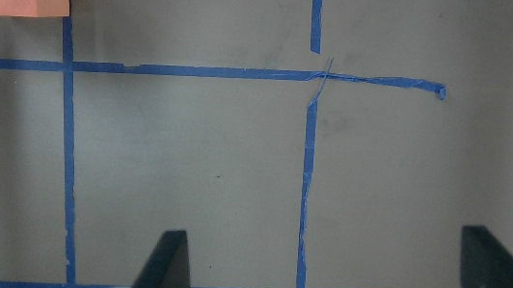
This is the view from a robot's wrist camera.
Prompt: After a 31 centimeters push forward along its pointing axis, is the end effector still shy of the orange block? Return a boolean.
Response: false

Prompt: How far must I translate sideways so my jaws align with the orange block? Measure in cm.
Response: 22.6 centimeters left

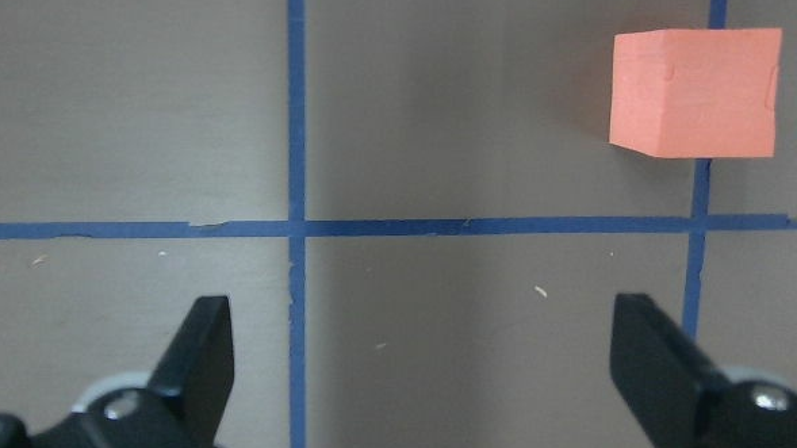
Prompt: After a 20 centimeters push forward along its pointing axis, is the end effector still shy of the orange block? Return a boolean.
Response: false

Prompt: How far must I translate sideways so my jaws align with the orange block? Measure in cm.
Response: 14.1 centimeters right

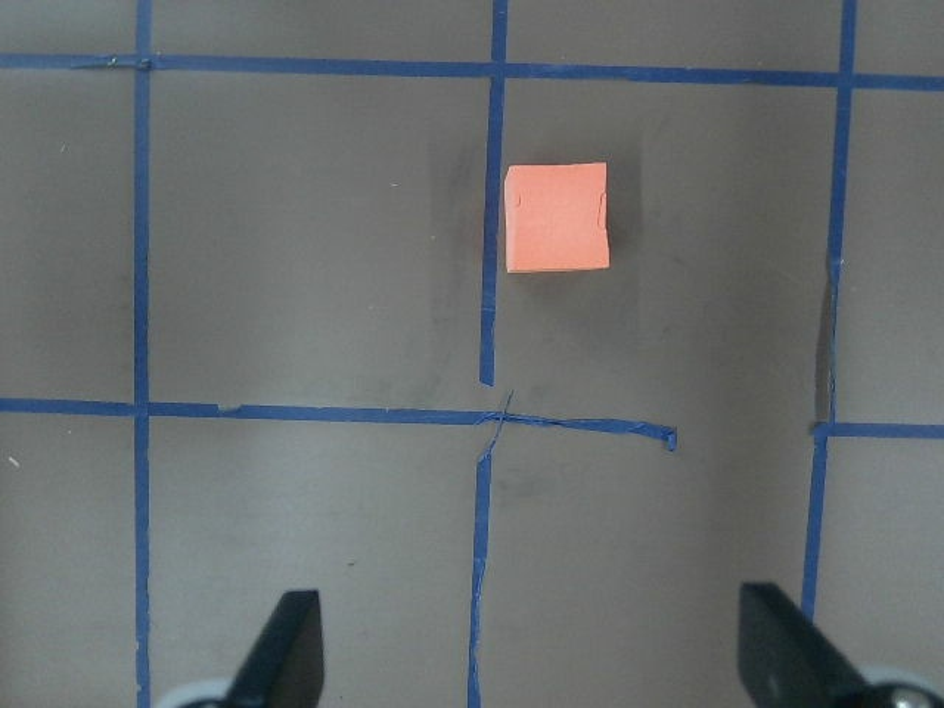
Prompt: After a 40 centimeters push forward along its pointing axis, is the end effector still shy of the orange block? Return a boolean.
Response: false

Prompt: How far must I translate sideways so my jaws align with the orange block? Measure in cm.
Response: 3.4 centimeters right

